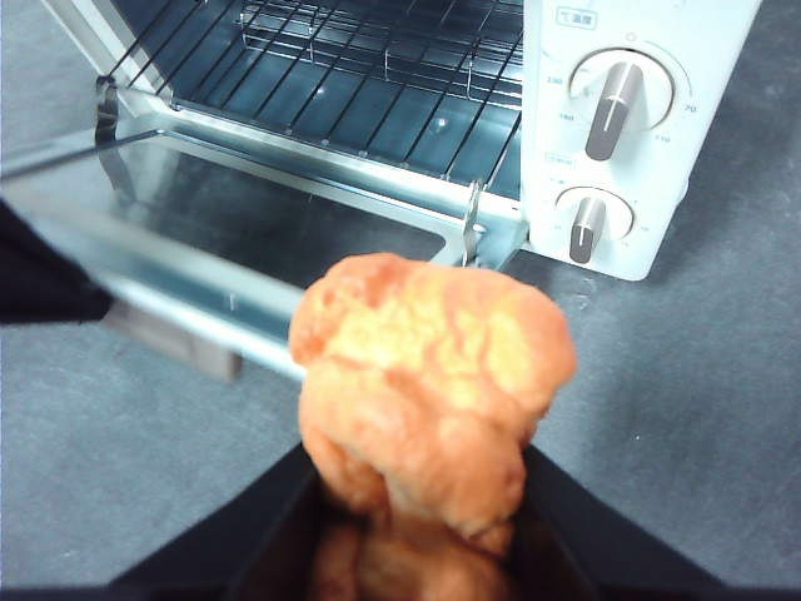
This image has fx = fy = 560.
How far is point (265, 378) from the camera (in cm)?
34.4
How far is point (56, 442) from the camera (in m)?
0.346
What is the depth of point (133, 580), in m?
0.068
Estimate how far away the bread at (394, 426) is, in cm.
9.2
